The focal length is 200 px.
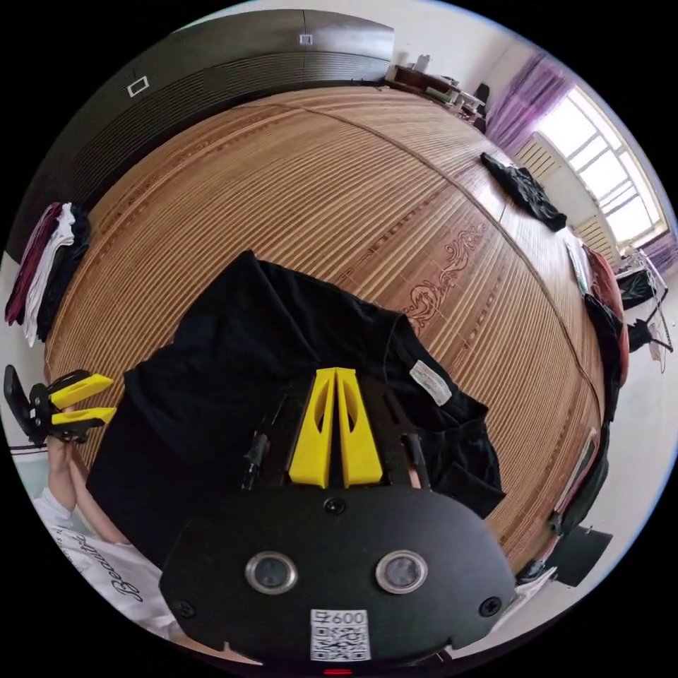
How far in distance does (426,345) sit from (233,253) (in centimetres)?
41.0

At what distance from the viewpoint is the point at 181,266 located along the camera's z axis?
0.32m

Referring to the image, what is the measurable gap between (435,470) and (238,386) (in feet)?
1.29

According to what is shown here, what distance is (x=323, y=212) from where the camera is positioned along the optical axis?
1.192 ft

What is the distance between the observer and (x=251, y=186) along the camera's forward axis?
35.5cm

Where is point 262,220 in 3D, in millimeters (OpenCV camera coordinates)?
(-152, -262, 349)

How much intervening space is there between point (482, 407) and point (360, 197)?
525mm

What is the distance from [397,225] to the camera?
376mm

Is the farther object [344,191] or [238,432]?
[344,191]

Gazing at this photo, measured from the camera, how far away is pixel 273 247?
34.3 centimetres

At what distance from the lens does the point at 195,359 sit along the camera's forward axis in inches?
11.50

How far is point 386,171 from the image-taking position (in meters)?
0.40

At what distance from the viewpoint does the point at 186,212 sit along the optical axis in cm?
33.1

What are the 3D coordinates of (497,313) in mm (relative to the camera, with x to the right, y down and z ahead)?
(384, -78, 374)

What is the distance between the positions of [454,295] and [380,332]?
201 mm

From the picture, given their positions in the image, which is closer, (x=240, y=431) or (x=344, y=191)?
(x=240, y=431)

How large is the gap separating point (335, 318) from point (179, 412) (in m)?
0.32

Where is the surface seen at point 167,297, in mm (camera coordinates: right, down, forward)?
(-341, -99, 308)

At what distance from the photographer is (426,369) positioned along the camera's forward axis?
0.33 m

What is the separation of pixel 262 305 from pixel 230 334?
0.07m
